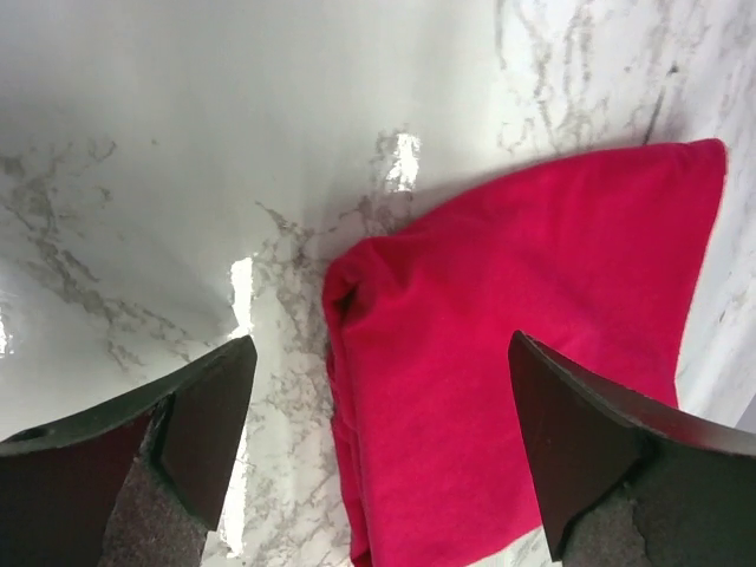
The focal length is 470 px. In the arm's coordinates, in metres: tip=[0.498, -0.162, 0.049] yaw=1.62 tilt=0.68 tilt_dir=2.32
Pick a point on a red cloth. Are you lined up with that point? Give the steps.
Red cloth: at (575, 253)
Going straight down, the gripper lands at: (366, 331)
Gap right in the image: about 0.115 m
Gap up in the image: about 0.000 m
Image right, in the arm's axes = (cos(yaw), sin(yaw)) = (cos(1.62), sin(1.62)) = (-0.049, 0.999)
Image up, in the arm's axes = (-sin(yaw), cos(yaw)) = (-0.999, -0.049)
Move = gap right * image right + gap up * image up = 0.115 * (-0.049, 0.999) + 0.000 * (-0.999, -0.049) = (-0.006, 0.115) m
Goal = tip + move = (0.498, -0.162) + (-0.006, 0.115) = (0.492, -0.047) m
Distance to move = sqrt((-0.006)^2 + 0.115^2) = 0.115 m
Lined up (within 0.02 m)? 0.115 >= 0.02, so no
